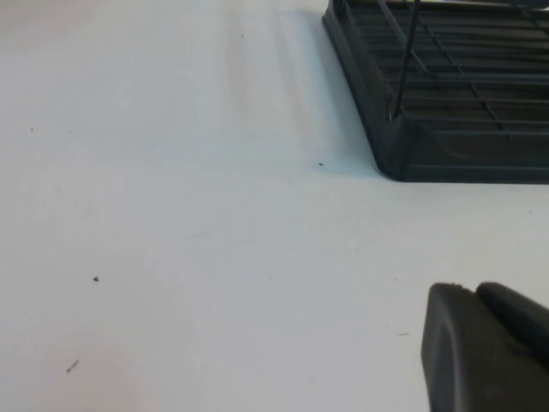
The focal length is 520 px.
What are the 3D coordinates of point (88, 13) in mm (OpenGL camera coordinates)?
(-205, 227, -596)

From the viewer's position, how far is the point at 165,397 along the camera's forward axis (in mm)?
241

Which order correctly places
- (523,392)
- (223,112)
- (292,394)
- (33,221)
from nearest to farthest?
(523,392), (292,394), (33,221), (223,112)

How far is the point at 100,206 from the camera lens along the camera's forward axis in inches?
13.47

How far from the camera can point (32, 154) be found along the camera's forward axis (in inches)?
15.05

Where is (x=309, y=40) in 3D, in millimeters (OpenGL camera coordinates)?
(44, 186, -565)

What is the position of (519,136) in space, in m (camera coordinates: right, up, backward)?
(0.171, 0.052, -0.359)

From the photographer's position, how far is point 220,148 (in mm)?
399

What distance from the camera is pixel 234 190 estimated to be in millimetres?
360

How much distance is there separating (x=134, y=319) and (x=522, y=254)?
23.5 centimetres

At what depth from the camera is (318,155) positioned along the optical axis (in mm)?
397

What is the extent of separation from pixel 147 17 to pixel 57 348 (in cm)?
44.3

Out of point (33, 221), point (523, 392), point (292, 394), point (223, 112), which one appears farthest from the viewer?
point (223, 112)

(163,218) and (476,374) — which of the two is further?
(163,218)

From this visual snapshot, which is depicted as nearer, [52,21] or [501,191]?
[501,191]

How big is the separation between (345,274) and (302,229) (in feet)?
0.146

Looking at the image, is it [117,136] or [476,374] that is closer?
[476,374]

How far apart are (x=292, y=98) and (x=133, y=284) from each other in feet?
0.799

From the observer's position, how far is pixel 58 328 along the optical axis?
0.269 metres

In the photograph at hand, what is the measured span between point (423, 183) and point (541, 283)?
106 mm

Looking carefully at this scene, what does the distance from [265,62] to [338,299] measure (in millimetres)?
307

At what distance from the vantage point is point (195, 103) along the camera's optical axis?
1.477 feet

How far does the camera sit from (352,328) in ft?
0.906
